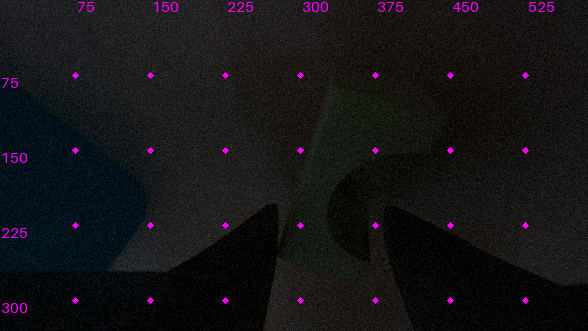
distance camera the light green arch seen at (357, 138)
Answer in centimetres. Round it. 8 cm
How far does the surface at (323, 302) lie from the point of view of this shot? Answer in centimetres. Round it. 16 cm
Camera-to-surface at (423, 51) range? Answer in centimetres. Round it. 9 cm
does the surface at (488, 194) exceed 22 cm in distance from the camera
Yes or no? no
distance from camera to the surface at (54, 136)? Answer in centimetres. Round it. 12 cm
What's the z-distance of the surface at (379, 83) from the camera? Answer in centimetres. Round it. 9 cm
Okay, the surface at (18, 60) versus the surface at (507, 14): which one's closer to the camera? the surface at (507, 14)
